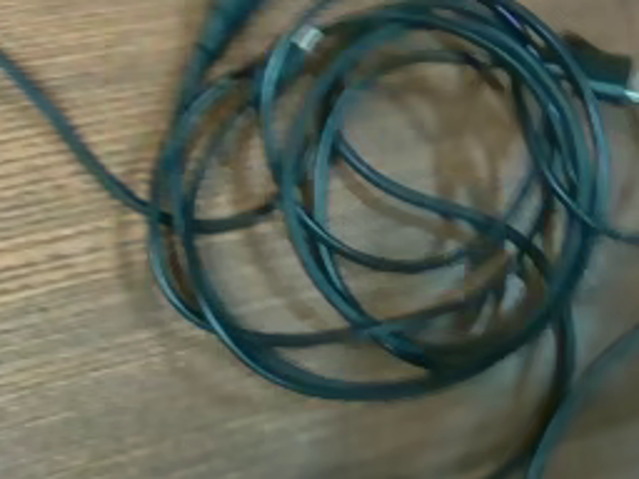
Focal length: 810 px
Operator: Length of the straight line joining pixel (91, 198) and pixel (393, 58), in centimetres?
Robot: Somewhere around 10.7 centimetres.
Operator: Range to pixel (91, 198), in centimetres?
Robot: Around 22.1 centimetres.
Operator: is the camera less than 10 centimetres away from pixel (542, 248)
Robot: no
